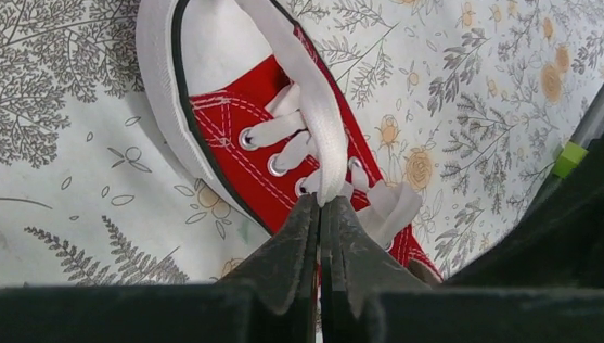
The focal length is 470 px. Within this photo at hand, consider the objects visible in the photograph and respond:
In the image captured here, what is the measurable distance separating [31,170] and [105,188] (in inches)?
1.13

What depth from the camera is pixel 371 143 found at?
0.30 m

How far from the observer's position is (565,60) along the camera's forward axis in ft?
1.53

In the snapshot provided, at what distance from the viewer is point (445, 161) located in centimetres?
34.4

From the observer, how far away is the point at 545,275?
0.564 ft

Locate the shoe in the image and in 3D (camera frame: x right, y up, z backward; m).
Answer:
(240, 153), at (-0.026, 0.008, -0.198)

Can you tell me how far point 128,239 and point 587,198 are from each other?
0.610ft

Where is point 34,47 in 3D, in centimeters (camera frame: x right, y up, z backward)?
(-10.9, 5.1, -19.4)

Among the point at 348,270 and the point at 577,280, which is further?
the point at 577,280

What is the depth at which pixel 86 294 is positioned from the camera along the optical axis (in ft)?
0.11

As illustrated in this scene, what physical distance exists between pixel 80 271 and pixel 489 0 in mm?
369

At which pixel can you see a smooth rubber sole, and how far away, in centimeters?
(155, 45), 18.7 centimeters

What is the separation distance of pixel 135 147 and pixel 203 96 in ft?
0.16

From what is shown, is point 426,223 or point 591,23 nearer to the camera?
point 426,223

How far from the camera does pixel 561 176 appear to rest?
1.457ft

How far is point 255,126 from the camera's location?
19.6 centimetres

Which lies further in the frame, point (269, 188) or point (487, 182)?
point (487, 182)

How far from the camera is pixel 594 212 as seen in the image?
15.4 centimetres

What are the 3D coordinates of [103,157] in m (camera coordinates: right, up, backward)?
(-0.086, 0.006, -0.208)
